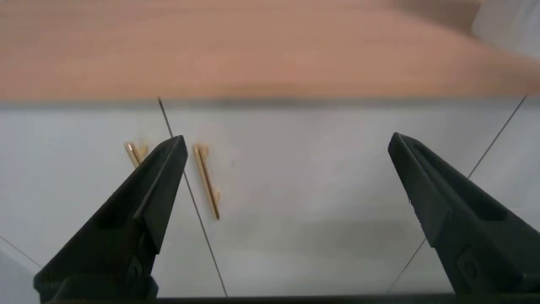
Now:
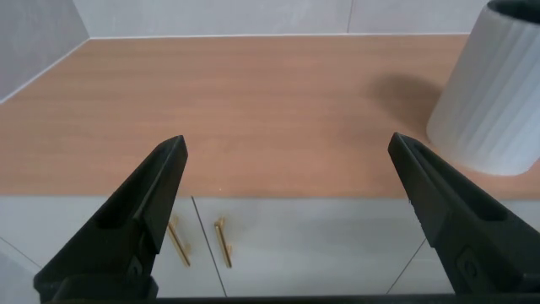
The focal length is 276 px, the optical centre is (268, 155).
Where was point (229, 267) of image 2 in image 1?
[217, 219]
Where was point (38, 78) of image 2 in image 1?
out of view
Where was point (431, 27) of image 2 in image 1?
out of view
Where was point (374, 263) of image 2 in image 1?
[401, 213]
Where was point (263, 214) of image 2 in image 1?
[259, 122]
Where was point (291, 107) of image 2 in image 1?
[296, 17]
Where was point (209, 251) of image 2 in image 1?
[190, 192]
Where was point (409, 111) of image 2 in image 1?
[445, 18]
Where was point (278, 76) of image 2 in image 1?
out of view
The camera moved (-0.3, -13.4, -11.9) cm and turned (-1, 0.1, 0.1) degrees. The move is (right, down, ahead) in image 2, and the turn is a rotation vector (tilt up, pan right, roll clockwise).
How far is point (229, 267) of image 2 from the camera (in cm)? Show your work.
Same point in image 1: (217, 219)
Lens distortion: small
Without the rotation = (217, 219) rotated by (1, -0.1, -0.1) degrees = (217, 214)
Parallax in y = 214 − 267 = -53 px
Pixels from centre = 214 − 155 = 59 px
Depth = (focal length × move down − pixels from centre × move ahead) / parallax = (276 × (-13.4) − 59 × (-11.9)) / (-53) = (-3698.4 − (-702.1)) / (-53) = -2996.3 / (-53) = 56.5 cm
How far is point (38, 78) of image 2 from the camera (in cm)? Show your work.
Same point in image 1: out of view, so can't triangulate
Estimated depth ≈ 68.8 cm
